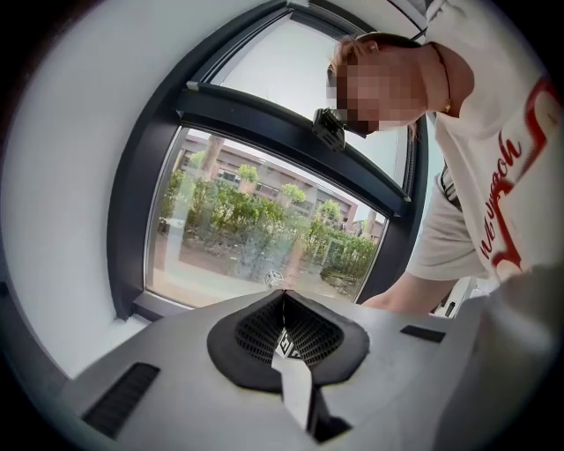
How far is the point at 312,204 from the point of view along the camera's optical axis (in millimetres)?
443

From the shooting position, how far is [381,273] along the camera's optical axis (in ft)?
1.567

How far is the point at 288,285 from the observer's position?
0.473 metres

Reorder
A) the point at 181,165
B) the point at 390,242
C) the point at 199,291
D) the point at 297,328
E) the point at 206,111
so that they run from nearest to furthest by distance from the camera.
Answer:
1. the point at 297,328
2. the point at 206,111
3. the point at 181,165
4. the point at 199,291
5. the point at 390,242

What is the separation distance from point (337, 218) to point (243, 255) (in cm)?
35.7

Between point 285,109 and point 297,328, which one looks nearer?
point 297,328

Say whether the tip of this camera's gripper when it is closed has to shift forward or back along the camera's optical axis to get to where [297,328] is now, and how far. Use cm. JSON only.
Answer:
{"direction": "back", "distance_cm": 2.4}

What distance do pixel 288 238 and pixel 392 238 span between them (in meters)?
0.454

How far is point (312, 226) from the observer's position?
45.7 centimetres

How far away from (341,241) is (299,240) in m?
0.178

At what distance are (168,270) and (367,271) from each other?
31.81 inches

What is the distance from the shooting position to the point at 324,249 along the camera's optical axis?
48.2cm

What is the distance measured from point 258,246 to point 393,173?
0.649 meters

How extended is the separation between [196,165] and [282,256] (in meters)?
0.408

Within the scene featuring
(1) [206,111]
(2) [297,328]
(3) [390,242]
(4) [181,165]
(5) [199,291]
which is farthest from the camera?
(3) [390,242]

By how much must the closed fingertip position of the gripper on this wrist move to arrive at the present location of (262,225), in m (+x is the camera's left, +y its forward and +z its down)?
(0.068, 0.312, -0.045)

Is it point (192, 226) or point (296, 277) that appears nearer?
point (192, 226)

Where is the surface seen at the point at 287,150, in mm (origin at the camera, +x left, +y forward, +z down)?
(-18, 339, -198)

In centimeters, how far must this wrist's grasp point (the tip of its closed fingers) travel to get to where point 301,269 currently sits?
39.0

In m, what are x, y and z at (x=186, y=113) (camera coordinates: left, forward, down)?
(0.268, 0.264, -0.310)

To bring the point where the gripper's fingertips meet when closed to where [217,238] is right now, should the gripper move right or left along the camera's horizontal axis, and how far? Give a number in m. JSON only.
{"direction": "left", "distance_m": 0.211}

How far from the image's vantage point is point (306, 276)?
1.586 feet

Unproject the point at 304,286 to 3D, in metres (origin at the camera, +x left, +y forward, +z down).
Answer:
(-0.092, 0.488, 0.253)

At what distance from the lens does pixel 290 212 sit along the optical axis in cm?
43.3

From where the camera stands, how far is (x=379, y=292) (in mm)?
456

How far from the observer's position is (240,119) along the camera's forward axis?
10.54 inches

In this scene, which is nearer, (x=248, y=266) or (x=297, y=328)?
(x=297, y=328)
